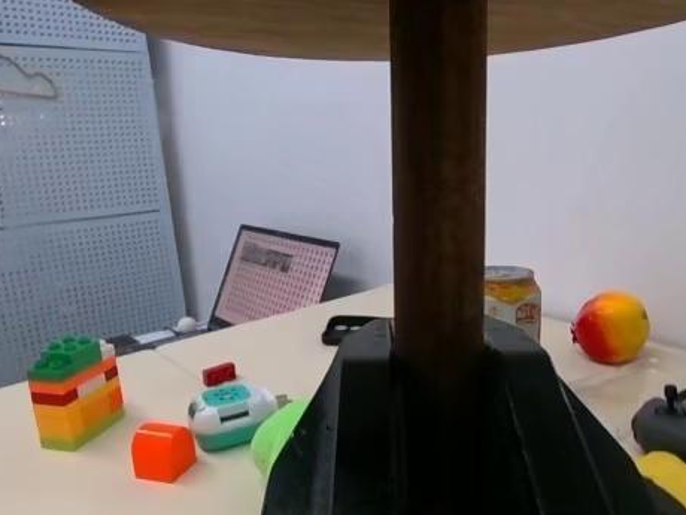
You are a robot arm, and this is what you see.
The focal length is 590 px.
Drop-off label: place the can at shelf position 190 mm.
Can you tell how far the surface at (658, 350) is from the camera (metres)? Return JSON.

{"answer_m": 0.605}

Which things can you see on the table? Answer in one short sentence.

I can see a laptop, a stack of toy bricks, a few small toys, a can and a red and yellow fruit.

How much more remote from the camera is the surface at (287, 302) than the surface at (224, 391) (metres)? Return JSON.

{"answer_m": 0.622}

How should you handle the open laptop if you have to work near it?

Gently, without bumping or pressing the screen.

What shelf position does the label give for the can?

190 mm

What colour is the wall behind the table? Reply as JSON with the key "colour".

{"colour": "white"}

How much extra distance from the camera does the surface at (285, 253) have compared with the pole seen at (436, 150) (metres)? Return JSON.

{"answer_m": 1.083}

